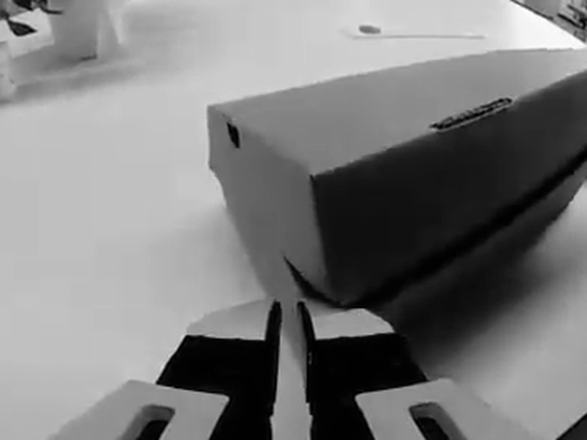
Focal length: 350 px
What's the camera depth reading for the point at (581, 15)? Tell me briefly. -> Depth: 262.3 centimetres.
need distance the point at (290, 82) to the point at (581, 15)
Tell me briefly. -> Approximately 462.6 centimetres.
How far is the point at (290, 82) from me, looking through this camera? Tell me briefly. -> It's roughly 40.4 centimetres from the lens.
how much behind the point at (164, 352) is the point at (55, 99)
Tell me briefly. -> Something like 18.7 centimetres.
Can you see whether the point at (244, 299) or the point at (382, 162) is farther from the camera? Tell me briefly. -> That would be the point at (244, 299).
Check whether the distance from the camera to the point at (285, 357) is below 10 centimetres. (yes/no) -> No.
